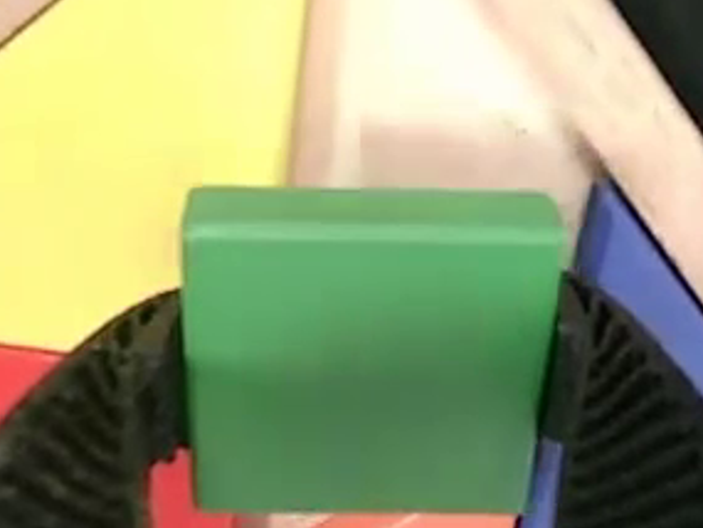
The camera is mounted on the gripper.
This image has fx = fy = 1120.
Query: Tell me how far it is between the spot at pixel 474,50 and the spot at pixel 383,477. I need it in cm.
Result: Looks like 4.9cm.
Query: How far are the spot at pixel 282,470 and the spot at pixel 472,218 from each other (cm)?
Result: 3.7cm or so.
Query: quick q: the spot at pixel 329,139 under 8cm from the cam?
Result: no
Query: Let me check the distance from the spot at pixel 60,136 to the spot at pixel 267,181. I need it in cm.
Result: Roughly 2.4cm.
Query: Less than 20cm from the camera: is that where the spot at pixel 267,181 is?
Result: yes
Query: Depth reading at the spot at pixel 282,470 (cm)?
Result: Looks like 12.8cm.
